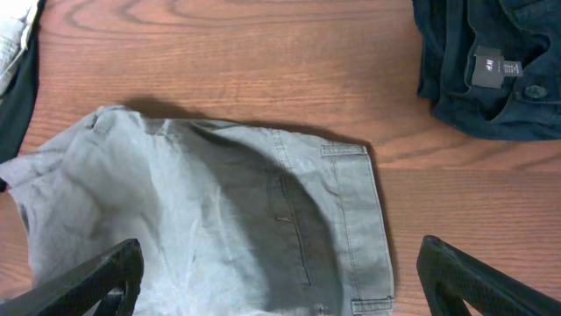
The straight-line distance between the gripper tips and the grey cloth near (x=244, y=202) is eighteen centimetres.
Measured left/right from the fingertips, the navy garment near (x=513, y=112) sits twenty-three centimetres to the right.
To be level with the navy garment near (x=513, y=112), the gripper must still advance nineteen centimetres.
